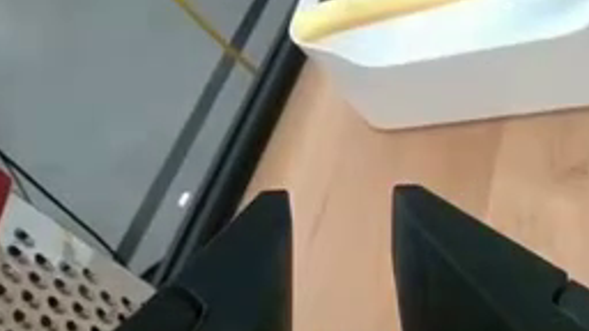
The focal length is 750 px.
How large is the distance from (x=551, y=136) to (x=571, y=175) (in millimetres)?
27

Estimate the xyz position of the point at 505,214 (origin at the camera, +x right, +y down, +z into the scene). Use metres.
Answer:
(0.099, 0.023, 0.363)

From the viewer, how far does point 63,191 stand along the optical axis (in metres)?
2.158

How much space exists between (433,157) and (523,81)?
0.229 ft

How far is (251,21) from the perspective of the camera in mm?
2273

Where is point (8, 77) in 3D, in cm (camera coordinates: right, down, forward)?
(-114.4, -35.3, 290.0)

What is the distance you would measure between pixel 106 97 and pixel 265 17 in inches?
23.28

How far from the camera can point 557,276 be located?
0.258 feet

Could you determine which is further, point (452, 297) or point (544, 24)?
point (544, 24)

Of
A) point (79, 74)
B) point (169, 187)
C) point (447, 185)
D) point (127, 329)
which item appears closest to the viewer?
point (127, 329)

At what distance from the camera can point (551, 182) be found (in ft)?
1.185

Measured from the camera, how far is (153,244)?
5.961ft

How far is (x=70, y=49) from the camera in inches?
109.48

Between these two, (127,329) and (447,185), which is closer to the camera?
(127,329)

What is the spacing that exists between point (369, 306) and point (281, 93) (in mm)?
185

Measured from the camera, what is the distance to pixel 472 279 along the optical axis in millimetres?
77

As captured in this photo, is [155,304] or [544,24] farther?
[544,24]

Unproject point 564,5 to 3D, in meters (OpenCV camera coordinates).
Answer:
(0.154, -0.092, 0.424)

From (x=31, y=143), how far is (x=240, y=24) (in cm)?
81.2

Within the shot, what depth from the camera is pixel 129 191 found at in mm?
2002

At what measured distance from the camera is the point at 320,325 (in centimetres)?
37.8

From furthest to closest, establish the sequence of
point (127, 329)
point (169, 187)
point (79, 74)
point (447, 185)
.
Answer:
point (79, 74)
point (169, 187)
point (447, 185)
point (127, 329)

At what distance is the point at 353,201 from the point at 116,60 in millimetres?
2257
